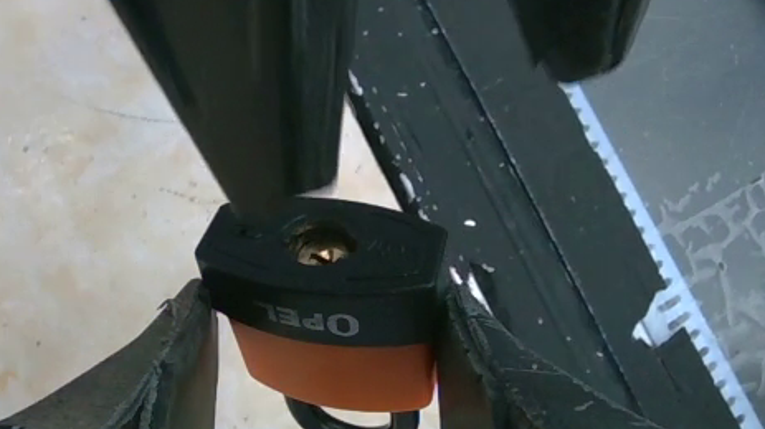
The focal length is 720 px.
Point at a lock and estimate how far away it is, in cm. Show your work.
Position in the image: (321, 274)
Endpoints: (226, 316), (436, 333)
Apparent size = √((436 − 226)² + (333 − 316)²) = 211 px
Real size ≈ 3.9 cm
Distance from the camera = focal length × real size / apparent size = 720 × 3.9 / 211 = 13.3 cm
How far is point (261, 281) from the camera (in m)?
0.125
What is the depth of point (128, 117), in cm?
34.7
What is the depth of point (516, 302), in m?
0.379
